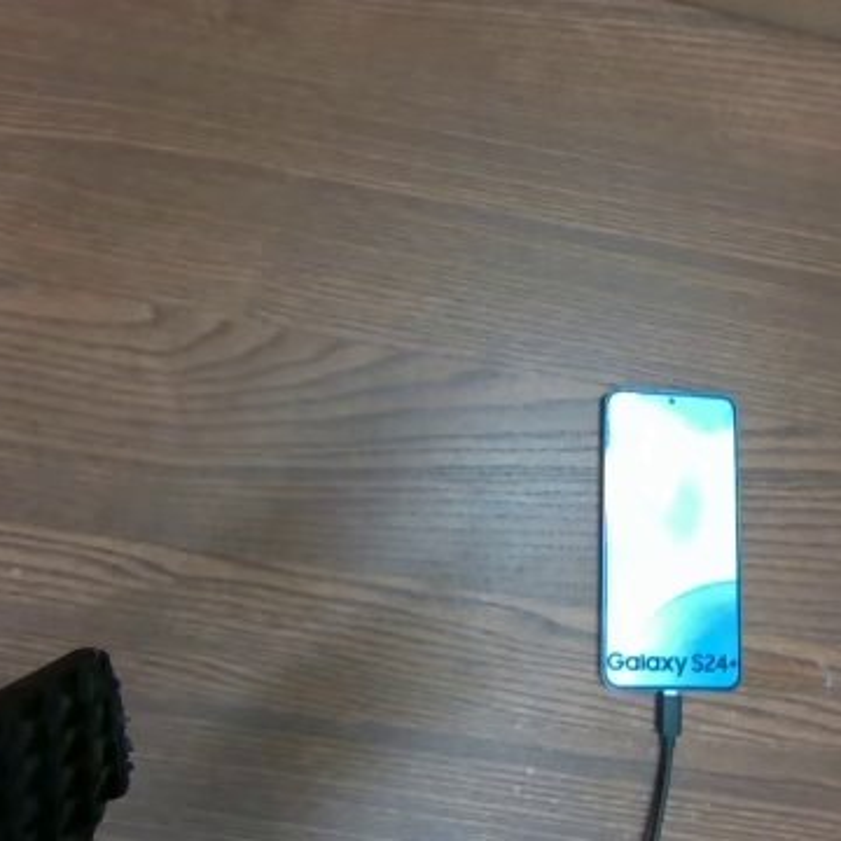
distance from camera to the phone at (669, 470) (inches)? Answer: 16.1 in.
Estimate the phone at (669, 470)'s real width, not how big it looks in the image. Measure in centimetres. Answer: 7.4 cm.
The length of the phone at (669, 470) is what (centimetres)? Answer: 15.5 cm.
